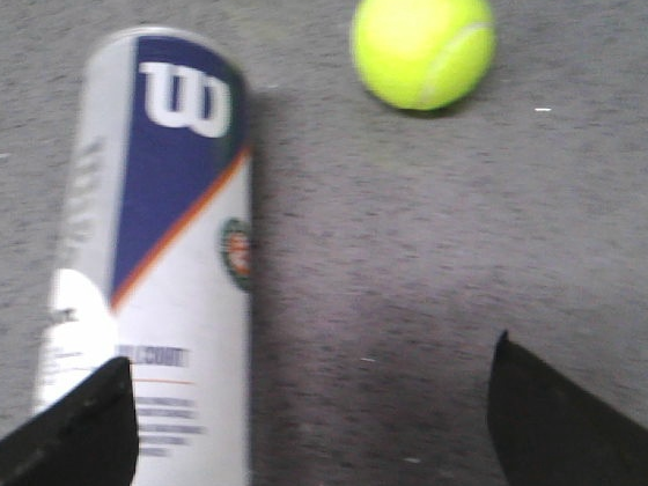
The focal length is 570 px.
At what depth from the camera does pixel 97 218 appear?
8.15 inches

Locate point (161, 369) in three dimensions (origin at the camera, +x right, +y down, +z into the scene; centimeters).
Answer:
(-5.4, 4.2, 18.8)

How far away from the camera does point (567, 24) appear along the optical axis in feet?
1.114

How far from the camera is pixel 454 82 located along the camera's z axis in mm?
271

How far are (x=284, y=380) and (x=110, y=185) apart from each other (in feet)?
0.367

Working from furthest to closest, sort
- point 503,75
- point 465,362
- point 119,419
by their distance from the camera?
point 503,75, point 465,362, point 119,419

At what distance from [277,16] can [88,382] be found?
11.44 inches

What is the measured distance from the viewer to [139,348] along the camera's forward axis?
0.188 meters

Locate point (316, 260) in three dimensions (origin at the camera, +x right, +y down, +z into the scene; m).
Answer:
(-0.004, 0.009, 0.277)

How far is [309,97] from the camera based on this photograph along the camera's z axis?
0.317 m

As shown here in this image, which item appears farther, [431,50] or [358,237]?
[358,237]

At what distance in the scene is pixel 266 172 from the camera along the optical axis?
0.975 ft

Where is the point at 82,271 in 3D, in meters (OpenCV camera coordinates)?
(-0.086, 0.010, 0.201)

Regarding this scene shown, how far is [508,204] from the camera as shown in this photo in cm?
29.1

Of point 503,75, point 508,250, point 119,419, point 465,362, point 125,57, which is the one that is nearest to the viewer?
point 119,419

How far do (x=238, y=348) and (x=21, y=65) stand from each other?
0.230 m

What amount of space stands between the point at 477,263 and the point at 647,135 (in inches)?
4.75

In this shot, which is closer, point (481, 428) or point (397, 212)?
point (481, 428)

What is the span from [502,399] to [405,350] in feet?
0.500

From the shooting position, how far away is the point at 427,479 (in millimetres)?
239

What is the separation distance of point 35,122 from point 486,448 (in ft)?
0.918

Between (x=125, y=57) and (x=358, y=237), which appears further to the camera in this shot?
(x=358, y=237)

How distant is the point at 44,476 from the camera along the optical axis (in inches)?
3.03
